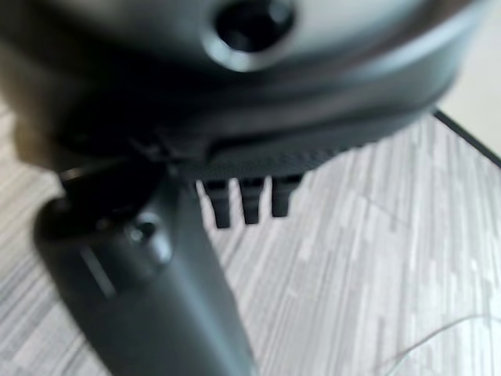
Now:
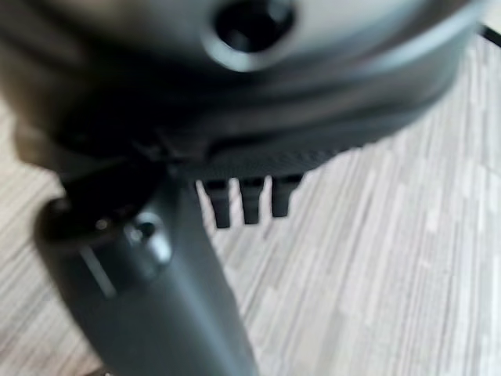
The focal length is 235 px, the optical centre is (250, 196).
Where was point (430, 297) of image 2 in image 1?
[292, 327]
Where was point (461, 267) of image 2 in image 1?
[329, 295]
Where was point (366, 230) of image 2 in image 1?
[236, 261]
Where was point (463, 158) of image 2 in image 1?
[346, 190]
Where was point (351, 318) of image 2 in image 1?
hidden
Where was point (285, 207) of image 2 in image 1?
on the gripper
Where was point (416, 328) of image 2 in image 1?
[273, 362]
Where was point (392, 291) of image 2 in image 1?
[253, 324]
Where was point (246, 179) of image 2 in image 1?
on the gripper
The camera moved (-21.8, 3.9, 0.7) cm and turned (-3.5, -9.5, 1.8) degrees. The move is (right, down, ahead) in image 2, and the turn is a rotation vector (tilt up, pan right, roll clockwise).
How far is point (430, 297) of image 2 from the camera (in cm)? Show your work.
In image 1: (292, 327)
Lens distortion: small
Without the rotation = (292, 327) rotated by (3.5, 9.5, -1.8) degrees = (336, 312)
Shift in x = 336 − 430 = -94 px
Pixels from centre = 336 − 250 = 86 px
Depth = (focal length × move right − pixels from centre × move ahead) / shift = (235 × (-21.8) − 86 × 0.7) / (-94) = (-5123 − 60.2) / (-94) = -5183.2 / (-94) = 55.1 cm
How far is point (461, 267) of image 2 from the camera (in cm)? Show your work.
In image 1: (329, 295)
Lens distortion: small
Without the rotation = (329, 295) rotated by (3.5, 9.5, -1.8) degrees = (376, 282)
Shift in x = 376 − 461 = -85 px
Pixels from centre = 376 − 250 = 126 px
Depth = (focal length × move right − pixels from centre × move ahead) / shift = (235 × (-21.8) − 126 × 0.7) / (-85) = (-5123 − 88.2) / (-85) = -5211.2 / (-85) = 61.3 cm
